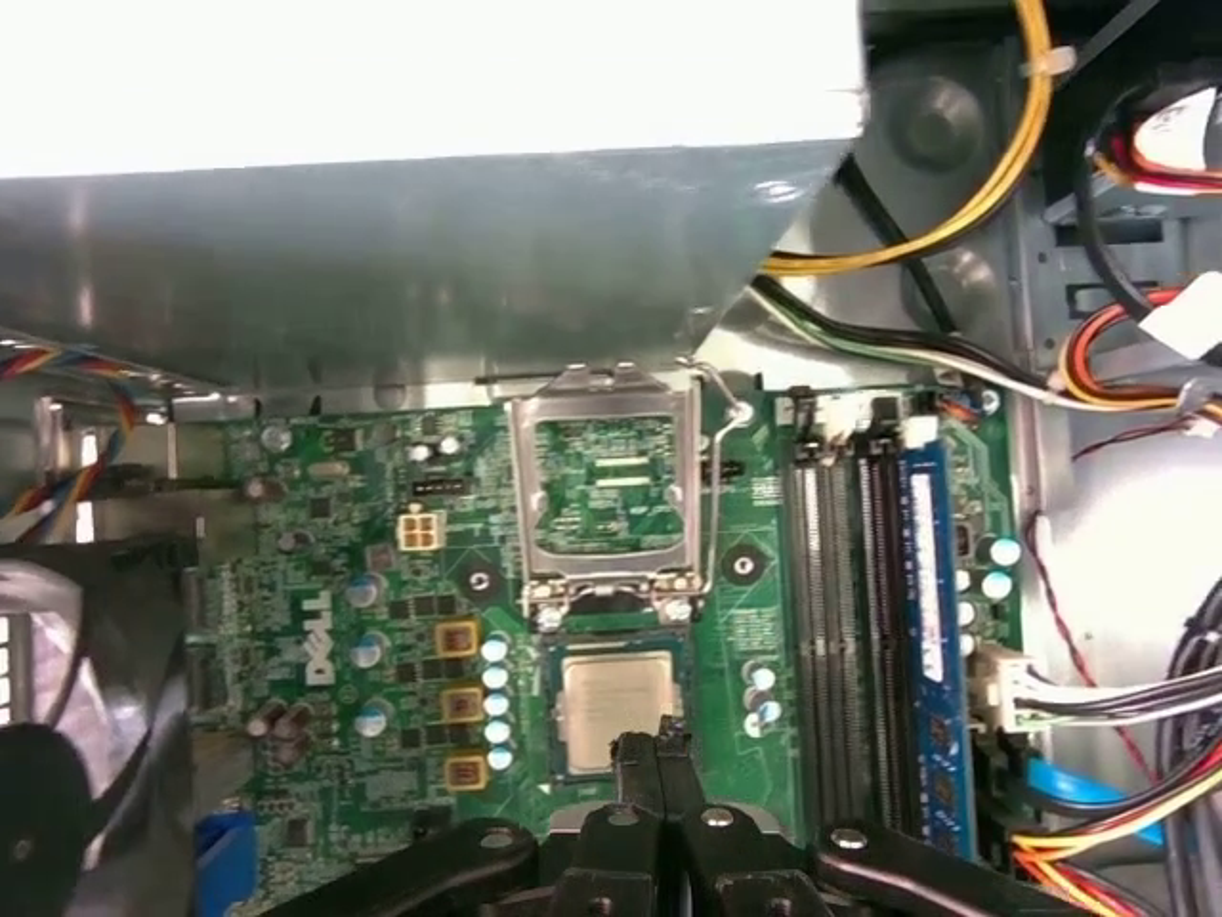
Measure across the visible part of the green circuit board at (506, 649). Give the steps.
Physical size: about 15.7 cm
Endpoints: (237, 668), (786, 630)
Apparent size = sqrt((786 - 237)^2 + (668 - 630)^2) = 550 px
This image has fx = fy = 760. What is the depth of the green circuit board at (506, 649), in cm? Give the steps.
Depth = focal length * physical size / apparent size = 760 * 15.7 / 550 = 21.7 cm
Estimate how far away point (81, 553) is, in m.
0.141
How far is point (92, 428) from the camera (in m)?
0.180
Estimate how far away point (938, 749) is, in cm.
19.7
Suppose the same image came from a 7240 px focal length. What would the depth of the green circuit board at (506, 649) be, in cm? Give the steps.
Depth = focal length * physical size / apparent size = 7240 * 15.7 / 550 = 206.7 cm
